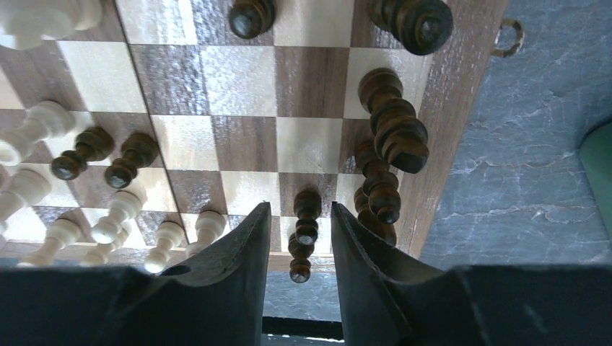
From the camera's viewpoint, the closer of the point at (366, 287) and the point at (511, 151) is the point at (366, 287).
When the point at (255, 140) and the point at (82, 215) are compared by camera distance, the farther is the point at (82, 215).
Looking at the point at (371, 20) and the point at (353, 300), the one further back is the point at (371, 20).
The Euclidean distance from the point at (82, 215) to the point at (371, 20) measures 19 cm.
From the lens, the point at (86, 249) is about 20 cm away.
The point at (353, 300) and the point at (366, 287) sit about 2 cm from each other.
